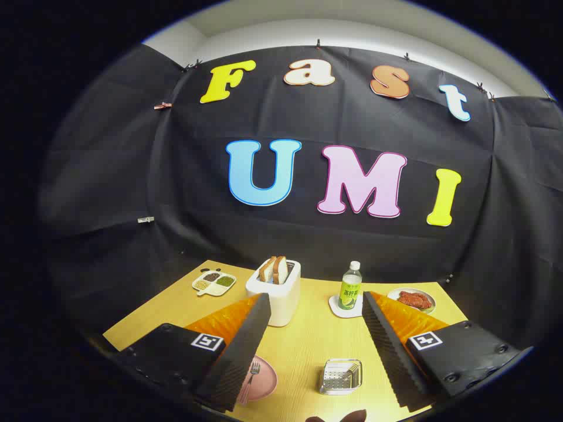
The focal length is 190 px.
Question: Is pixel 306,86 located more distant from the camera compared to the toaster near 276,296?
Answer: Yes

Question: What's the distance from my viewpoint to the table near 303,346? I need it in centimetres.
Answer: Somewhere near 39.3 cm.

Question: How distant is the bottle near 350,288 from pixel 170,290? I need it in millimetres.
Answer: ~706 mm

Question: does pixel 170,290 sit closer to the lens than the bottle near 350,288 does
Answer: No

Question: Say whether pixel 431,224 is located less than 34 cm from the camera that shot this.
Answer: No

